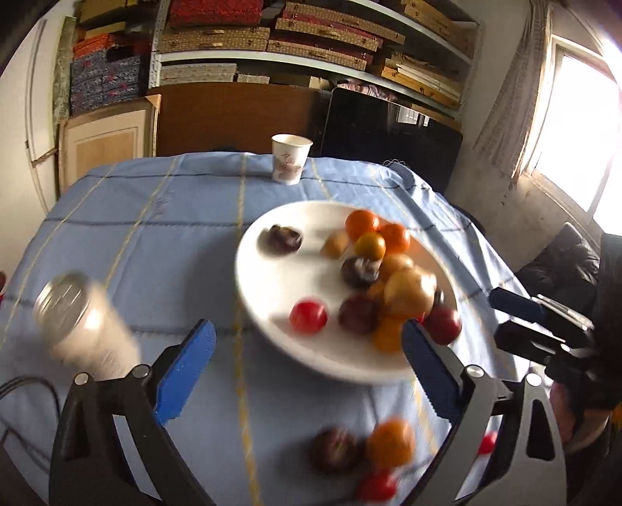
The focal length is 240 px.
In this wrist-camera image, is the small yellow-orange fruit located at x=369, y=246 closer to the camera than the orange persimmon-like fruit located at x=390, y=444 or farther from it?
farther
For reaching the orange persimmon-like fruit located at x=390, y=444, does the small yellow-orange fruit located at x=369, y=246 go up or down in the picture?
down
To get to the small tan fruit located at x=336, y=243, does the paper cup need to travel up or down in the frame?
down
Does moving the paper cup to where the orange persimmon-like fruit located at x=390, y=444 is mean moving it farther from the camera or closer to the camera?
closer
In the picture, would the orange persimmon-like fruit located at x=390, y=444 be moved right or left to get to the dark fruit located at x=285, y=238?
left
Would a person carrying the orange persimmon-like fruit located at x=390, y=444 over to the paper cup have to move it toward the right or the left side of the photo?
left
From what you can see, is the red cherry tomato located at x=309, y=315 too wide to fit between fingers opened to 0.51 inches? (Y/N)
Y
